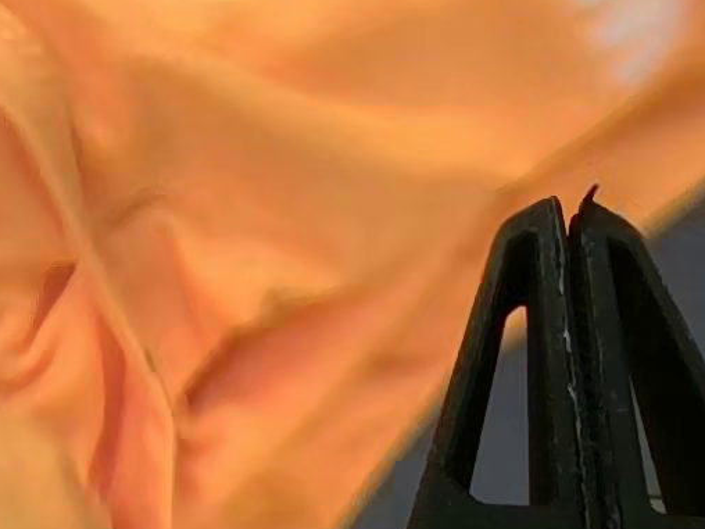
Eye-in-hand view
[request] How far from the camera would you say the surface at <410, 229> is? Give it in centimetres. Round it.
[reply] 17 centimetres
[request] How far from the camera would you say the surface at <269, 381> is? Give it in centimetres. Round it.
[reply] 18 centimetres
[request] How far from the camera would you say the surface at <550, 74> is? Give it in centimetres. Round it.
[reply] 18 centimetres
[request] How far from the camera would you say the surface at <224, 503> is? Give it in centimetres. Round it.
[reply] 18 centimetres
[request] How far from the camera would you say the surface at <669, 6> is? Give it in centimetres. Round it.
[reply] 17 centimetres
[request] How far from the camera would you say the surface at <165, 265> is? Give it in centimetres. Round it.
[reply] 18 centimetres
